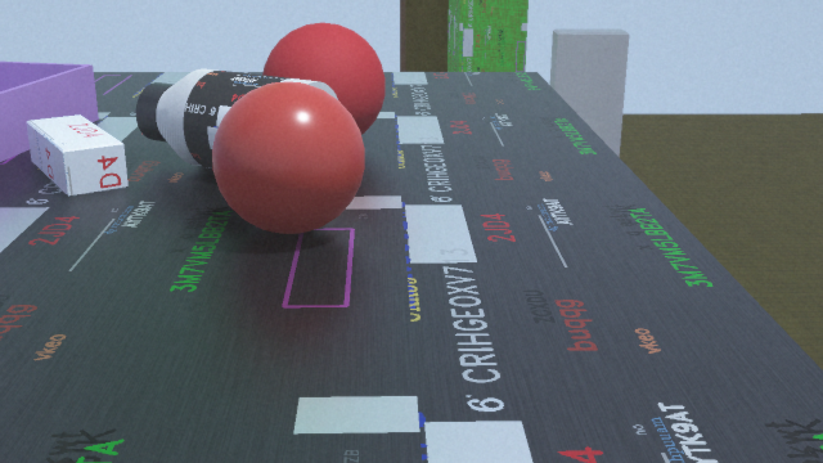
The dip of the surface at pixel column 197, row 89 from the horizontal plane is 41°.
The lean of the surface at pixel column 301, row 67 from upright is 26°.
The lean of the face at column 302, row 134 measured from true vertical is 30°.
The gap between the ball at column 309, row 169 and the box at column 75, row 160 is 7 centimeters.
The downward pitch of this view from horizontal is 20°.
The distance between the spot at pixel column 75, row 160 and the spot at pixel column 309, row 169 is 14 centimeters.
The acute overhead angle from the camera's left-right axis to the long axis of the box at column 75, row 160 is 56°.
